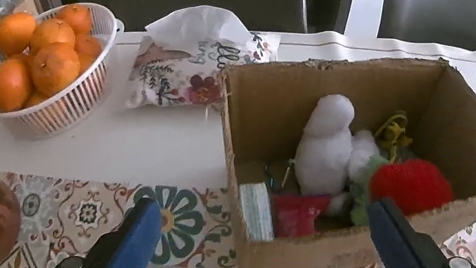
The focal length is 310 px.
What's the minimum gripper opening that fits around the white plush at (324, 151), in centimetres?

5.1 cm or so.

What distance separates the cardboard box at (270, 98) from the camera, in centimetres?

Depth: 28.2 cm.

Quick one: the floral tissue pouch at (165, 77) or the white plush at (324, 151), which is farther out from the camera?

It's the floral tissue pouch.

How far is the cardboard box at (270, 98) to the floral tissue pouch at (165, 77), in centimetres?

Somewhere around 17.1 cm.

